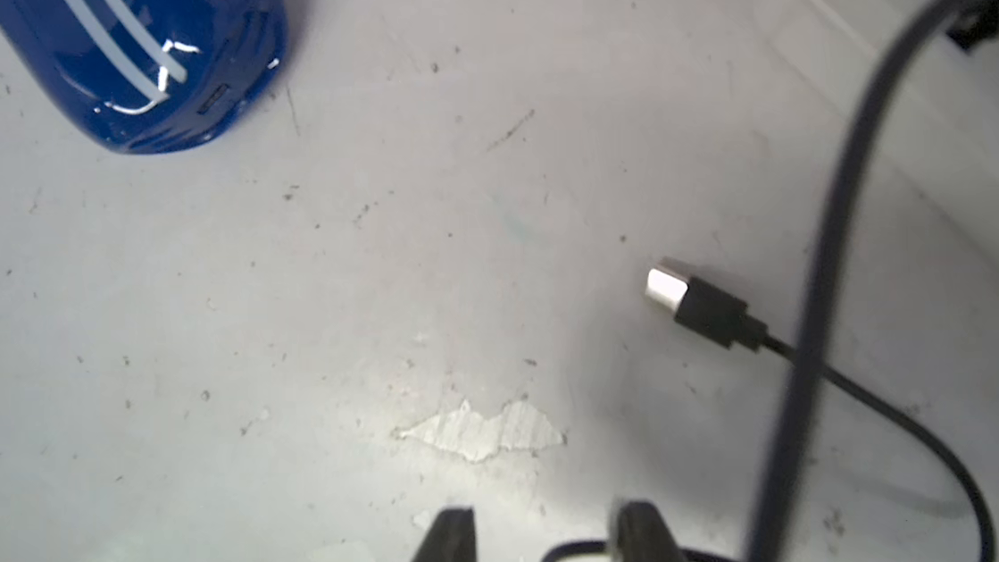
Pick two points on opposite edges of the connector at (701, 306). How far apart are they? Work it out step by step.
True size: about 2.7 cm
Edge pixels: (648, 275), (763, 343)
Apparent size = sqrt((763 - 648)^2 + (343 - 275)^2) = 134 px
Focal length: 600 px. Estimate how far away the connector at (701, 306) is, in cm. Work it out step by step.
Depth = focal length * true size / apparent size = 600 * 2.7 / 134 = 12.1 cm
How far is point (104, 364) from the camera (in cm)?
16.0
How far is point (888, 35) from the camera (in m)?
0.093
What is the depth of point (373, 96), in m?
0.143
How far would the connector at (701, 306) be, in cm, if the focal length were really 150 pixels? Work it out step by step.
Depth = focal length * true size / apparent size = 150 * 2.7 / 134 = 3.0 cm
